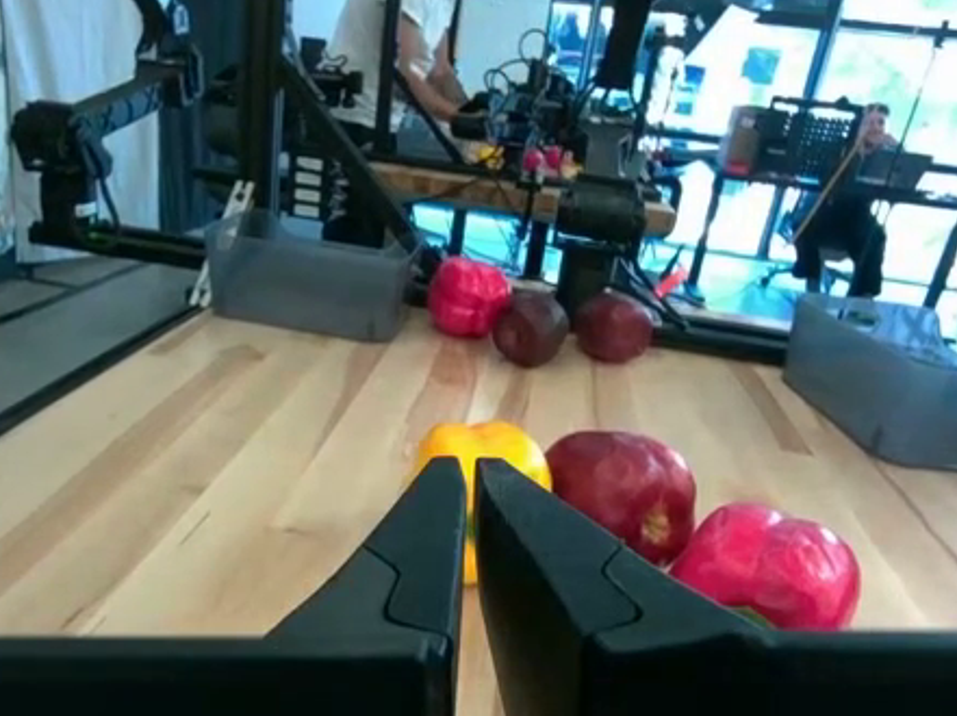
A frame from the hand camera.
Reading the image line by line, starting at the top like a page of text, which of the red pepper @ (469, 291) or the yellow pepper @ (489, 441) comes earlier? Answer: The red pepper
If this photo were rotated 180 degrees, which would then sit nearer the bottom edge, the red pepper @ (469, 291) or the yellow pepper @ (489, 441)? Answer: The red pepper
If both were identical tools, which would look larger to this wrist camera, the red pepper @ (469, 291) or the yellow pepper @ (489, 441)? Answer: The yellow pepper
